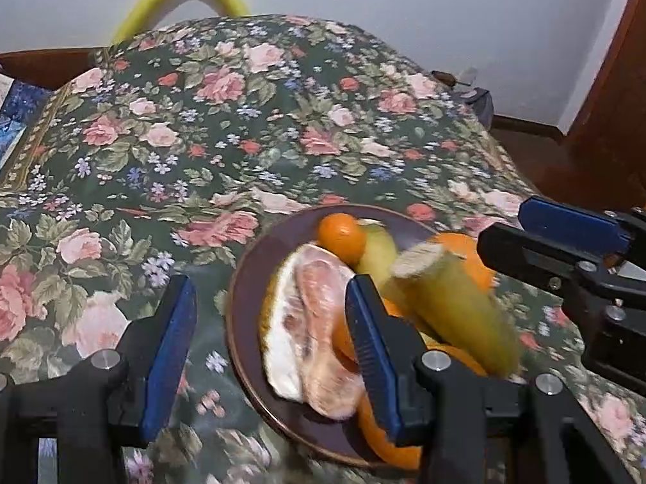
Q1. Grasp planning: width of the small orange @ (x=341, y=233)? No need to be exact.
A1. 3cm

Q2. depth from camera for the floral cloth @ (x=199, y=132)
No need to be exact.
A2. 45cm

Q3. What's the camera depth reading for the small orange @ (x=341, y=233)? No need to be exact.
A3. 24cm

